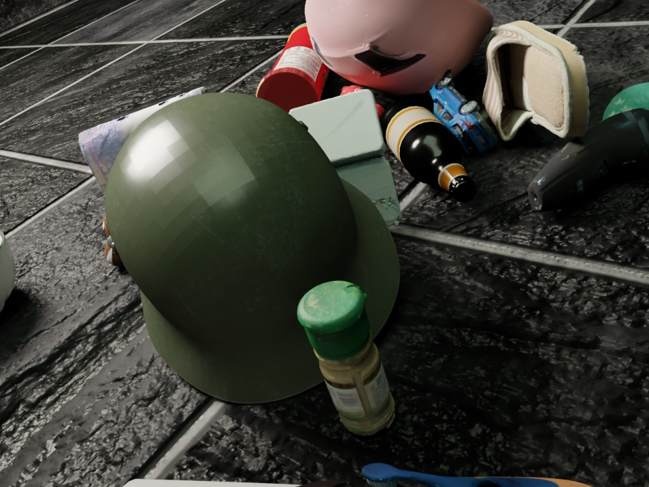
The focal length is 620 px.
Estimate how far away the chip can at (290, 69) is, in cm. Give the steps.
Edge pixels: (305, 24), (260, 98)
True size parallel to the image plane ≈ 12.6 cm
Size in pixels = √((305 - 260)² + (98 - 24)²) = 87 px
Distance = focal length × true size / size in pixels = 620 × 12.6 / 87 = 89.8 cm
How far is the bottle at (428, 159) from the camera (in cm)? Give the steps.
Edge pixels: (384, 107), (474, 197)
True size parallel to the image plane ≈ 13.0 cm
Size in pixels = √((474 - 384)² + (197 - 107)²) = 127 px
Distance = focal length × true size / size in pixels = 620 × 13.0 / 127 = 63.5 cm
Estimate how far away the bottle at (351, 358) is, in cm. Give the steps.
Edge pixels: (321, 283), (382, 429)
True size parallel to the image plane ≈ 10.2 cm
Size in pixels = √((382 - 321)² + (429 - 283)²) = 158 px
Distance = focal length × true size / size in pixels = 620 × 10.2 / 158 = 40.0 cm
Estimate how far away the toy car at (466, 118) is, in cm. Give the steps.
Edge pixels: (435, 84), (489, 149)
True size parallel to the image plane ≈ 9.5 cm
Size in pixels = √((489 - 435)² + (149 - 84)²) = 85 px
Distance = focal length × true size / size in pixels = 620 × 9.5 / 85 = 69.3 cm
